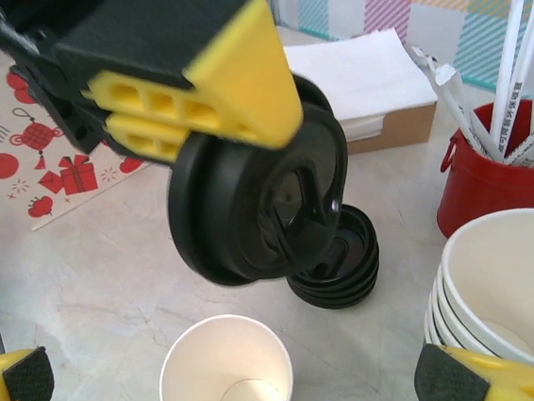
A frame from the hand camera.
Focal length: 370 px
Suppose someone rolled the paper cup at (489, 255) directly at the black lid. Would it head toward the right or left of the photo?
left
Suppose you list the objects from nearest to farthest relative to the camera. Is the paper cup listed later than the black lid?
no
Sweeping the gripper from the image's left edge toward its right edge, which object does it meet first, the paper cup or the black lid?
the black lid
If a depth cutoff kept only the closer of the black lid and the paper cup, would the black lid be kept?
no
